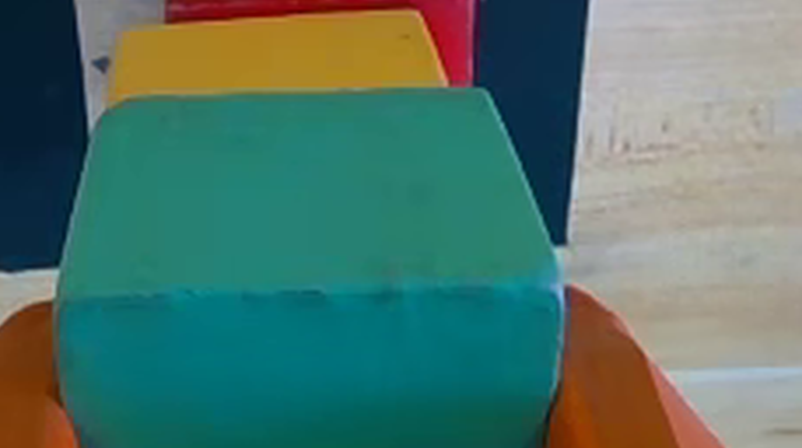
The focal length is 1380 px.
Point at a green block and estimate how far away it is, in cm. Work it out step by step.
Position in the image: (309, 292)
Edge pixels: (61, 380), (555, 371)
Apparent span = √((555 - 61)² + (380 - 371)²) = 494 px
Real span ≈ 4.0 cm
Depth = focal length · real span / apparent span = 1380 · 4.0 / 494 = 11.2 cm
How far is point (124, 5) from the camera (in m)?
0.221
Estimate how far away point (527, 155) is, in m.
0.232
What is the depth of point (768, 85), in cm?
22.5
